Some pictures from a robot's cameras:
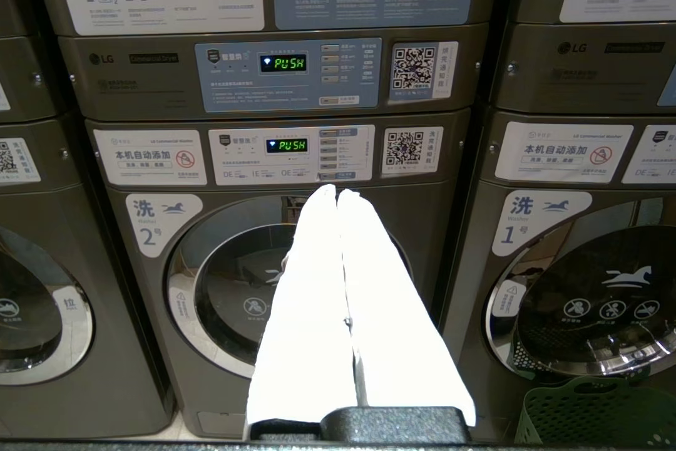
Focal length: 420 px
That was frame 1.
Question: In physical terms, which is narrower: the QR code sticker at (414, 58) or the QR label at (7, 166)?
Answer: the QR code sticker

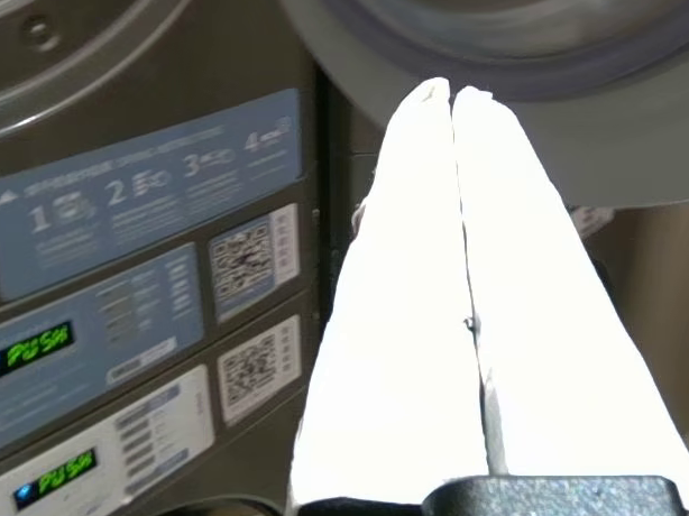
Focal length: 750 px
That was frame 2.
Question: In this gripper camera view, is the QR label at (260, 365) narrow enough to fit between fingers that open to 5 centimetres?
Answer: no

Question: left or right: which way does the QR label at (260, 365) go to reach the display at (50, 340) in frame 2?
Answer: left

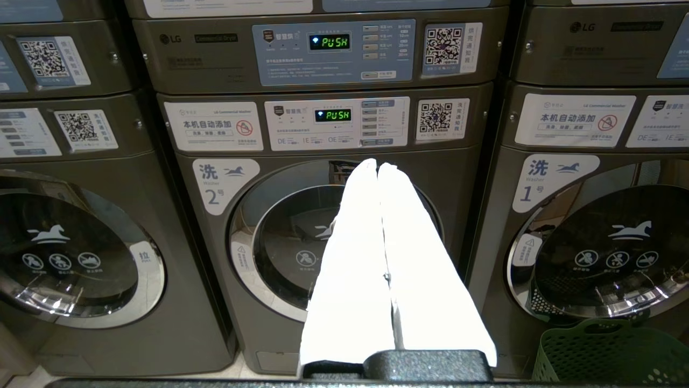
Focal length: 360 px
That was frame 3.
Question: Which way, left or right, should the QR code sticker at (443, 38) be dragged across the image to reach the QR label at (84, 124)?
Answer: left

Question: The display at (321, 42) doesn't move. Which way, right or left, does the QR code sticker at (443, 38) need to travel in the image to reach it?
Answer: left

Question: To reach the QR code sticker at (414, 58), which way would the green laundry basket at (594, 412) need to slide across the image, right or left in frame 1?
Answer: left

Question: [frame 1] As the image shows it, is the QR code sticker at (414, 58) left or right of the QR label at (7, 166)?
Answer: right

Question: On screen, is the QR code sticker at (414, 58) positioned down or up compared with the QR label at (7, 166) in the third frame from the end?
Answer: up

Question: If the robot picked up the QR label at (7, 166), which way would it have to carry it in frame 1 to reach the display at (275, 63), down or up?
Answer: up

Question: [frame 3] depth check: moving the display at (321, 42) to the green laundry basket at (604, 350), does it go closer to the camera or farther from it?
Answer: farther

